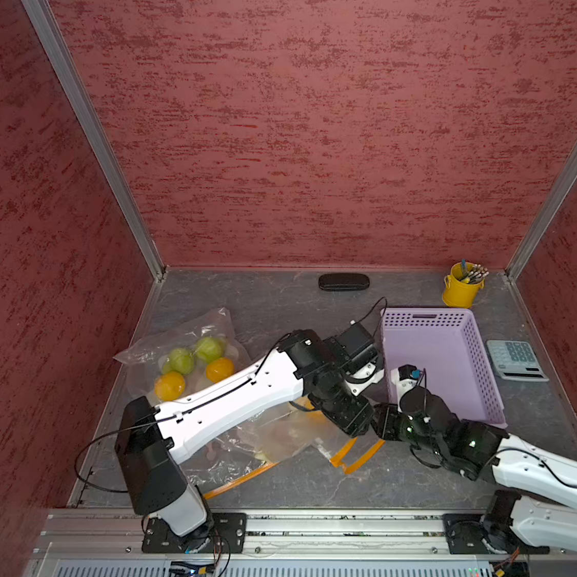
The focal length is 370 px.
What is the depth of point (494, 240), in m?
1.17
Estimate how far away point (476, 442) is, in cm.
57.7
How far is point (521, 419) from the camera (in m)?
0.92
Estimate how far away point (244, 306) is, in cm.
115.2
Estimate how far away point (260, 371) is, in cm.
48.6
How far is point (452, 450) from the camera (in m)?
0.59
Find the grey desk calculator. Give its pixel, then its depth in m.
(513, 360), 0.998 m
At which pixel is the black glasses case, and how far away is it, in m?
(329, 280), 1.185 m
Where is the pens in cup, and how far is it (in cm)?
(471, 273), 99.4 cm
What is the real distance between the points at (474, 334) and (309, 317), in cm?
46.9
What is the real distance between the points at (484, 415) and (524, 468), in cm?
41.2
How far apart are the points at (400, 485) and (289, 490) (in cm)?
24.6
